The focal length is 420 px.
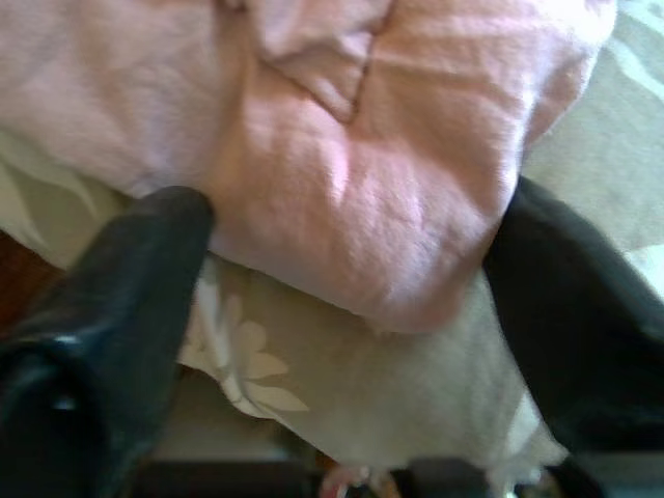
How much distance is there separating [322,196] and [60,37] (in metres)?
0.066

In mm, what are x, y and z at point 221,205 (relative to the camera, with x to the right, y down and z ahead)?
(-24, -9, 94)

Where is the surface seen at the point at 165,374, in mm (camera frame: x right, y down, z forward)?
(-30, 23, 75)

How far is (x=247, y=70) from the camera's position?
0.294 ft

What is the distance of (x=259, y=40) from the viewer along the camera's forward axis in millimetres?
85

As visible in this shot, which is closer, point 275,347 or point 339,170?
point 339,170

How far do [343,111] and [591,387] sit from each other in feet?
0.221

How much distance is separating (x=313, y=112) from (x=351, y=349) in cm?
6.5

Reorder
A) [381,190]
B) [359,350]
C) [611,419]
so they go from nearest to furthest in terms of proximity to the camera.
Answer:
[611,419] < [381,190] < [359,350]

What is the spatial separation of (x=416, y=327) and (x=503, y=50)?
0.059m

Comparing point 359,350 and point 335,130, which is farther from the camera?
point 359,350

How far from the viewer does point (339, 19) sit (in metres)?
0.082

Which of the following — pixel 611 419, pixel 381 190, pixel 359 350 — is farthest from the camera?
pixel 359 350

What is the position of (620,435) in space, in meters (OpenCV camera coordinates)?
(0.043, 0.028, 0.061)

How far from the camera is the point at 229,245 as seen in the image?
99 millimetres

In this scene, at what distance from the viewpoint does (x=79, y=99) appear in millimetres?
91

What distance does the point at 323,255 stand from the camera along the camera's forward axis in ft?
0.285

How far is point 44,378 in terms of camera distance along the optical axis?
5.2cm

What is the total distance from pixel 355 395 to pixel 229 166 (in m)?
0.072

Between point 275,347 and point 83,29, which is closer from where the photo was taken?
point 83,29

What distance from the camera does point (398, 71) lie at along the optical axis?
0.269ft

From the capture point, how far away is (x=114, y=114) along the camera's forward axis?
3.63 inches

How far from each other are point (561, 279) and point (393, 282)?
0.031 metres
